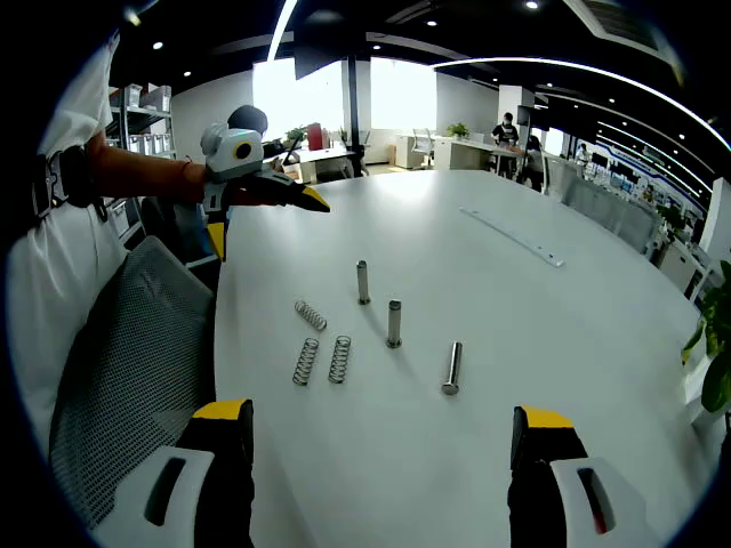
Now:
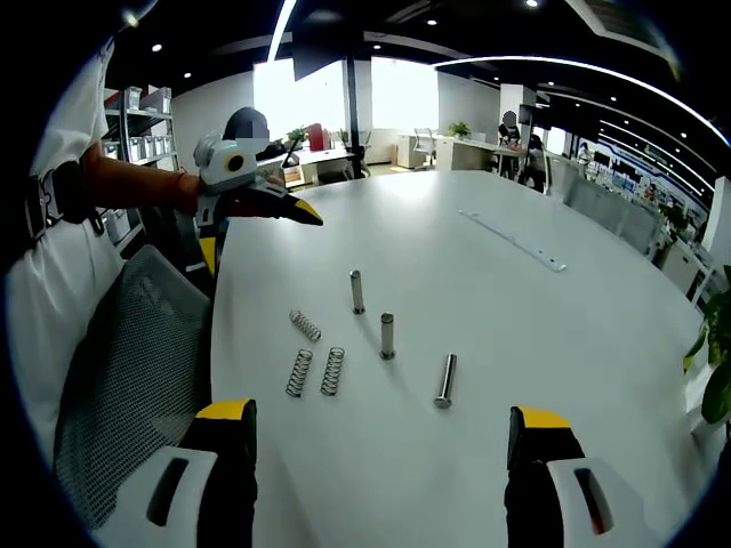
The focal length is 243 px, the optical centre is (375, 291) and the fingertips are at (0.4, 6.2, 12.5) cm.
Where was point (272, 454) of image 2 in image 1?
[268, 454]
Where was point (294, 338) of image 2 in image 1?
[299, 327]
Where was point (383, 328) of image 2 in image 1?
[390, 315]
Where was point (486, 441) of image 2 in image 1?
[492, 429]
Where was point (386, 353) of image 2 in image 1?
[392, 341]
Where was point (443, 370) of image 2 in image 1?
[449, 357]
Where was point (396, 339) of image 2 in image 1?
[402, 328]
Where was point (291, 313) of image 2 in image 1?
[297, 303]
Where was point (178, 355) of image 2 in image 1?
[180, 348]
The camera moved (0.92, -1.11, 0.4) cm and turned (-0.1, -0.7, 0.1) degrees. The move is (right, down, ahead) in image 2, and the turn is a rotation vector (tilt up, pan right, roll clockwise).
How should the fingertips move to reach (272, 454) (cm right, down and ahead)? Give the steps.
Match in image 1: (268, 454)
Lens distortion: too large to triangulate
Estimated depth ≈ 16.7 cm
Right of the camera ≈ -9.3 cm
Down from the camera ≈ 14.7 cm
Offset = (right, down, depth) − fingertips = (-9.3, 14.7, 16.7) − (0.4, 6.2, 12.5) = (-9.7, 8.5, 4.2) cm
Is that point where the fingertips would close? no
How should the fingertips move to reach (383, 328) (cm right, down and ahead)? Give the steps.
Match in image 1: (390, 315)
Lens distortion: small
Without the rotation = (390, 315) rotated by (0.1, 0.7, -0.1) degrees = (393, 315)
Disparity in y = 315 − 328 = -13 px
Pixels from centre = 315 − 291 = 24 px
Depth = (focal length × move down − pixels from centre × move ahead) / disparity = (243 × (-1.11) − 24 × 0.4) / (-13) = (-269.73 − 9.6) / (-13) = -279.33 / (-13) = 21.5 cm
Right of the camera = (x − centre x) × depth / focal length = (383 − 375) × 21.5 / 243 = 0.7 cm
Down from the camera = (y − centre y) × depth / focal length = (328 − 291) × 21.5 / 243 = 3.3 cm
Offset = (right, down, depth) − fingertips = (0.7, 3.3, 21.5) − (0.4, 6.2, 12.5) = (0.3, -2.9, 9.0) cm
Is that point where the fingertips would close? no
